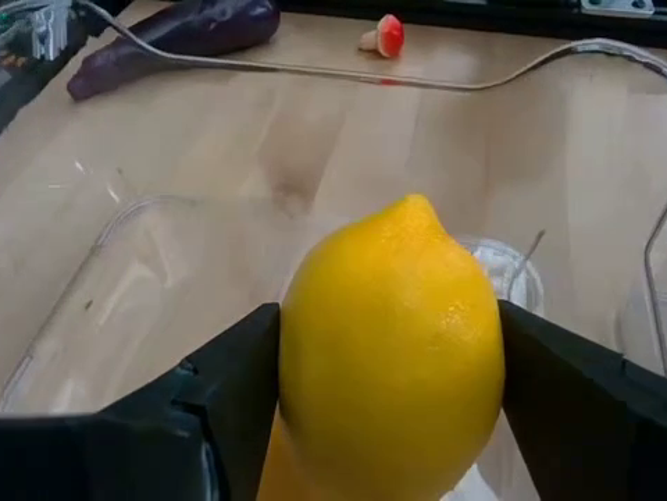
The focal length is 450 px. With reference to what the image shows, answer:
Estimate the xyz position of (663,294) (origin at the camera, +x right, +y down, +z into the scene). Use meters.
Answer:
(0.161, 0.021, 0.218)

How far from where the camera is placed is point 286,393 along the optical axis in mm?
91

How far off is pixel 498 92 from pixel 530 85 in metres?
0.03

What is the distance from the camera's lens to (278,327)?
97mm

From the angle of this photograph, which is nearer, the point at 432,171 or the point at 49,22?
the point at 432,171

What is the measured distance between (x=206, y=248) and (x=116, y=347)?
0.07 meters

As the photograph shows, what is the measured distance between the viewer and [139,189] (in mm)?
269

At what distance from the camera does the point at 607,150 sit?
0.28 metres

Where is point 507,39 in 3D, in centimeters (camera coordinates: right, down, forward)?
(13.8, -16.6, 35.5)

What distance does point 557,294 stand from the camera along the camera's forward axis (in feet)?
0.72

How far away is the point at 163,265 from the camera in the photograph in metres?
0.24

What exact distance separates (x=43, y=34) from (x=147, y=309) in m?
0.28

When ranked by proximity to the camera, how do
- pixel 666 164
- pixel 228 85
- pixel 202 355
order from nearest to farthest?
pixel 202 355 → pixel 666 164 → pixel 228 85

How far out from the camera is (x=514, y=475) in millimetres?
173

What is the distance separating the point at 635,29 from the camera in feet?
1.10

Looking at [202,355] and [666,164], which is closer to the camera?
[202,355]

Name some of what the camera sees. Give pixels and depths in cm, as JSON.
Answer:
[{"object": "yellow lemon", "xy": [395, 347], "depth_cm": 8.1}]

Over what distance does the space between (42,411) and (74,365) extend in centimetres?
2.2
